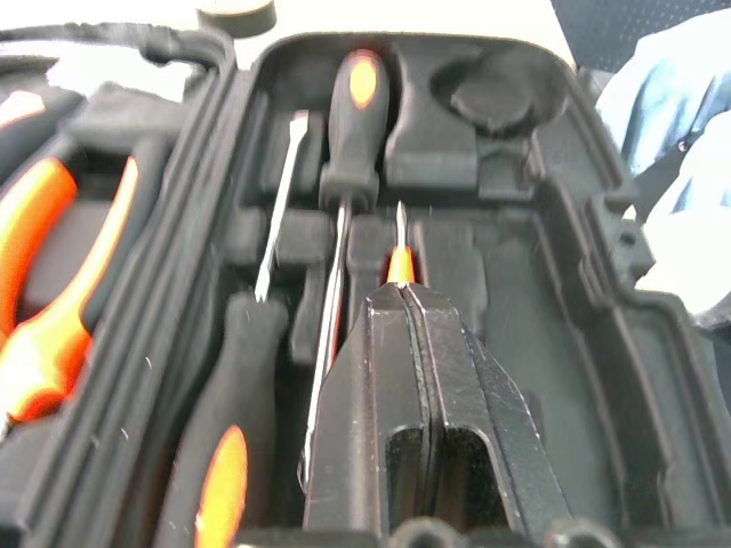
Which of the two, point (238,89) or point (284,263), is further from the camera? point (238,89)
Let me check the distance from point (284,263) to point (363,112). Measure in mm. 76 millimeters
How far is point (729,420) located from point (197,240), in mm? 150 millimeters
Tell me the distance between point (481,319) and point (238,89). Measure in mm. 135 millimeters
